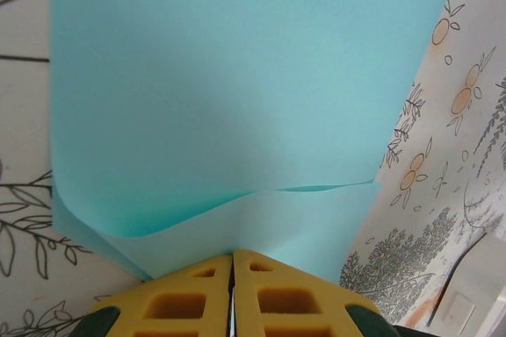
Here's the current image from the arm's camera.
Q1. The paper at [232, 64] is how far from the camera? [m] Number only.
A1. 0.068

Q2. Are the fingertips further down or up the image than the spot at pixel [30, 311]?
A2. up

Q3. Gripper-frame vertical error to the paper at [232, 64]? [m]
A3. up: 0.056

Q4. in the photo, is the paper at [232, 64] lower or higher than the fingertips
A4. higher

